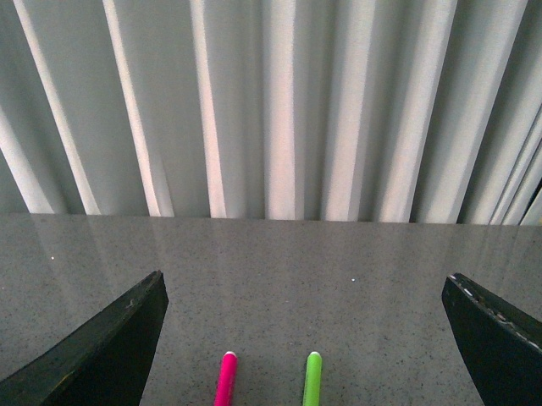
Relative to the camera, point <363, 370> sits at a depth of 37.5cm.
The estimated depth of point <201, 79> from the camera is 52.7cm.
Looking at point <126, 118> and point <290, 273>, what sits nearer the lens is point <290, 273>.
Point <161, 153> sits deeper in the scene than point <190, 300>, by 14.5cm.
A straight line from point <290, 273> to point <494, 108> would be 43.8cm long.
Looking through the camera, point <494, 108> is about 56.0cm away.
